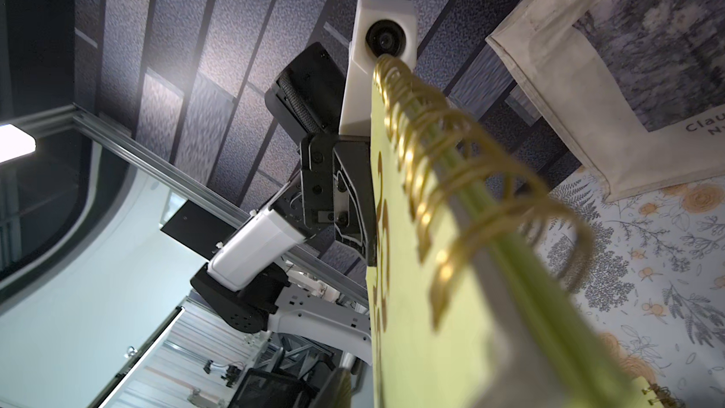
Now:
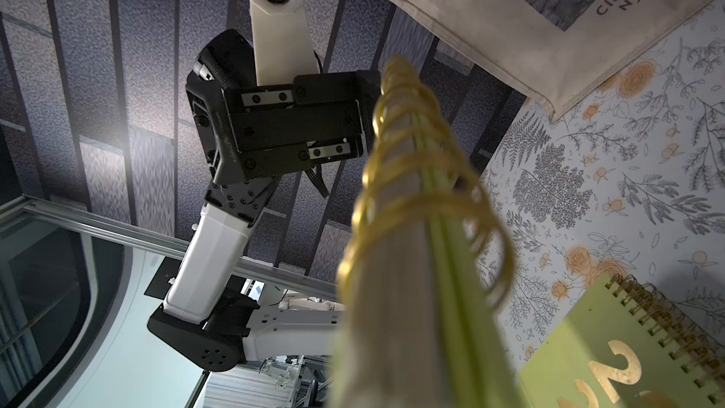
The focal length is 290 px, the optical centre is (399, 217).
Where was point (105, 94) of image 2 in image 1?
[185, 37]
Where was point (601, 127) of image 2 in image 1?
[656, 229]
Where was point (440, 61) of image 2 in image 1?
[509, 105]
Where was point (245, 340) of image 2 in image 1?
[271, 316]
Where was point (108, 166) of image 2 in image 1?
[165, 103]
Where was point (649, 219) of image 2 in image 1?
[688, 336]
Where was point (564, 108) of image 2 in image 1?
[621, 194]
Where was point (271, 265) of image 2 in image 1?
hidden
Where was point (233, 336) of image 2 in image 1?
[262, 310]
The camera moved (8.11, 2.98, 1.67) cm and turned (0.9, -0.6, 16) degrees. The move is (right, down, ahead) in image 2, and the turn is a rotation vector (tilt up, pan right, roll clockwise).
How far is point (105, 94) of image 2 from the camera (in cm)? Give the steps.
In image 1: (185, 37)
Lens distortion: small, but non-square pixels can throw off triangulation
Depth by eye ≈ 55.4 cm
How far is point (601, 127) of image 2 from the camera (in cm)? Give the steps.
In image 1: (656, 229)
Lens distortion: small
With the camera's turn undone = (656, 229) rotated by (-0.9, 0.6, -16) degrees = (655, 161)
Parallax in x = 655 - 601 = 54 px
Pixels from centre = 655 - 399 = 256 px
Depth = (focal length * move right - pixels from centre * move ahead) / parallax = (290 * 8.11 - 256 * 1.67) / 54 = (2351.9 - 427.52) / 54 = 1924.38 / 54 = 35.6 cm
